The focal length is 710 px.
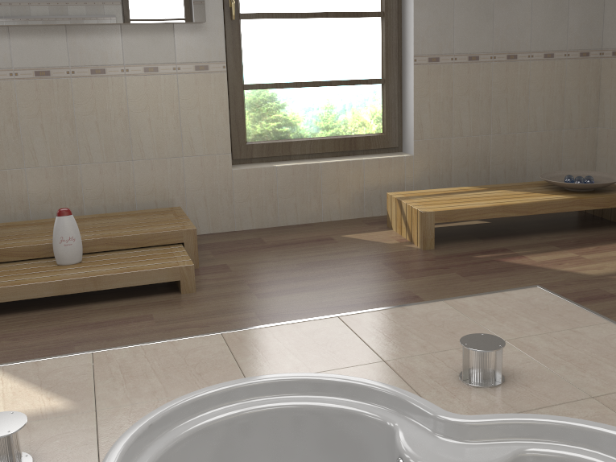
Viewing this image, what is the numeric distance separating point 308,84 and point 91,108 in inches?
55.4

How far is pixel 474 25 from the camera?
480 centimetres

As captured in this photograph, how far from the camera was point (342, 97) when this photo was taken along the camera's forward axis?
483 cm

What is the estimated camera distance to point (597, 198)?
13.7ft

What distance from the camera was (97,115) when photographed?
13.8ft

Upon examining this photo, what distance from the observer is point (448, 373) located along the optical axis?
2.47 meters

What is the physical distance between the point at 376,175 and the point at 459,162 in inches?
24.9

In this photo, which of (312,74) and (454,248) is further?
(312,74)

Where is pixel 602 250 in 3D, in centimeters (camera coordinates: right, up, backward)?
(161, -11, -388)

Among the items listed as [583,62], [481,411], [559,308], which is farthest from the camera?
[583,62]

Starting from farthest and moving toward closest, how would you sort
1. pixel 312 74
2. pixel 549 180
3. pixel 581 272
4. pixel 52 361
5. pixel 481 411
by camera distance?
1. pixel 312 74
2. pixel 549 180
3. pixel 581 272
4. pixel 52 361
5. pixel 481 411

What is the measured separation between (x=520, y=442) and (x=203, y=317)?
4.83 ft

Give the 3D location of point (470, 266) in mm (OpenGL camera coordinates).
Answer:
(837, -184, -3672)

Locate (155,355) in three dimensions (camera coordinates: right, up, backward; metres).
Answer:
(-0.58, -0.47, -2.71)

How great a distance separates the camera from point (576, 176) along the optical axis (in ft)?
15.2

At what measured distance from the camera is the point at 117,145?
427 centimetres

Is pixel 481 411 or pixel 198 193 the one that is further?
pixel 198 193

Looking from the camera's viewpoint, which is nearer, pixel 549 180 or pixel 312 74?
pixel 549 180

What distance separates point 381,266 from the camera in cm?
374

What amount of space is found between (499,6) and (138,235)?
292 centimetres

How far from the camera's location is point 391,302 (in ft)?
10.5

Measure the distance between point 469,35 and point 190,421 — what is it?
3487 mm

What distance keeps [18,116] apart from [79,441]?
2.52 meters
